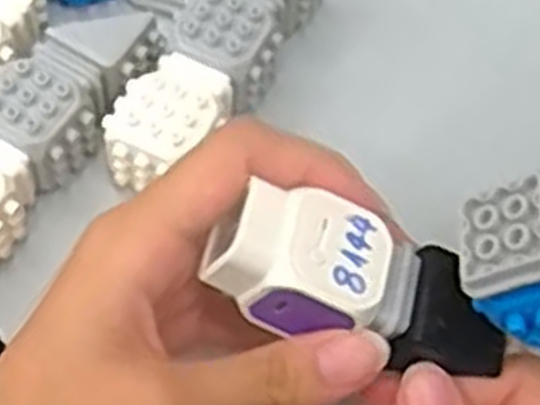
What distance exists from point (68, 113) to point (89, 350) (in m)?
0.103

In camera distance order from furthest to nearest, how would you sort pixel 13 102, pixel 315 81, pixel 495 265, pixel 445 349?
pixel 315 81
pixel 13 102
pixel 445 349
pixel 495 265

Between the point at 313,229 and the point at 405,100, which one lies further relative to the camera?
the point at 405,100

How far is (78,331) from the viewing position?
272 millimetres

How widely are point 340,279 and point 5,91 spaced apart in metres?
0.139

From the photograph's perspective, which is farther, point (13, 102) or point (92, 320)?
point (13, 102)

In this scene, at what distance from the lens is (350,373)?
0.913 ft

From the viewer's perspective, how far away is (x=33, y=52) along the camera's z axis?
360 millimetres

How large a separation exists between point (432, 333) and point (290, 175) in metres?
0.055

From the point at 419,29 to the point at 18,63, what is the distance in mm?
154

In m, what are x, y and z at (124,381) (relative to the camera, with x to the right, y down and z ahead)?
(-0.036, 0.044, 0.267)

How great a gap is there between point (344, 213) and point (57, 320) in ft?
0.259

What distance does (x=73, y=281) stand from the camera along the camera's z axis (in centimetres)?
27.7

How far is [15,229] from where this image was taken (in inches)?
13.67

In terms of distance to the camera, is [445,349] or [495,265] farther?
[445,349]

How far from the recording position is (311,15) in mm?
412

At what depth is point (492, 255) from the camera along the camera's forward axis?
257 mm

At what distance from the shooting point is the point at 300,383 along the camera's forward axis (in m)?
0.277

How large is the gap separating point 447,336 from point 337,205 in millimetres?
44

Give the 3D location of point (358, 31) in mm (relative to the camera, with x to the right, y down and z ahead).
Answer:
(33, -65, 413)

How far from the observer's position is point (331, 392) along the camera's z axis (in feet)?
0.913

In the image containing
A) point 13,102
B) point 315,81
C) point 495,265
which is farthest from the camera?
point 315,81

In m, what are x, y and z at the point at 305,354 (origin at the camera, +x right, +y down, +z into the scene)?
(0.009, 0.039, 0.279)
